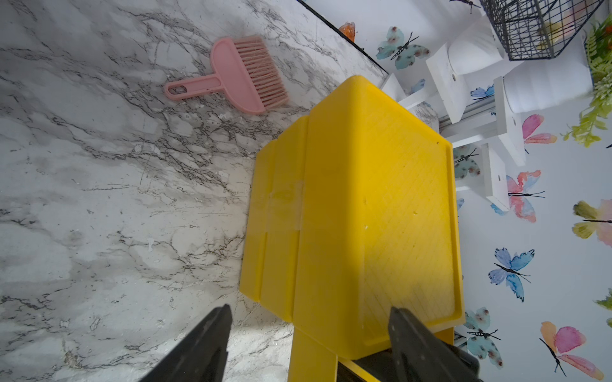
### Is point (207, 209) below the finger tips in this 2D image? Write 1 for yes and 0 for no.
0

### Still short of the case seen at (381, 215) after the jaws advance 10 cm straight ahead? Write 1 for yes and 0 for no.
0

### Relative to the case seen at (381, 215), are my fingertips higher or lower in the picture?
lower

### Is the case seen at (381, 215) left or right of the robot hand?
right

